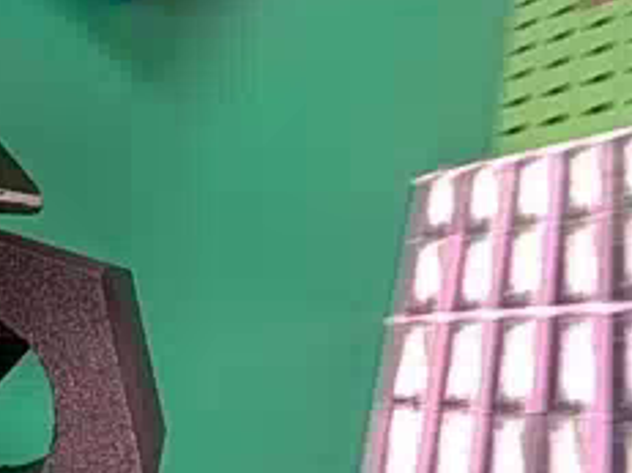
(1) How far would I have to move to get from point (581, 217) to point (274, 143) in a straight line, in millimetres?
Solution: 249mm
(2) How far away from the viewer does point (274, 143) sit, in millimetres?
Solution: 455mm
(3) How far would I have to move to get from point (261, 75) to point (622, 449) in a straight line, in millimetres?
Solution: 356mm
(4) hey which is further back, point (428, 345) or point (622, 449)
Solution: point (428, 345)
(5) which is nearer, point (261, 75) or point (77, 58)
Solution: point (77, 58)
(6) Quick one: how much further out is point (581, 217) than point (31, 113), in millimetres?
Solution: 178mm
(7) Calculate the distance from point (77, 58) to point (428, 345). I need it in millimetres.
Solution: 345mm
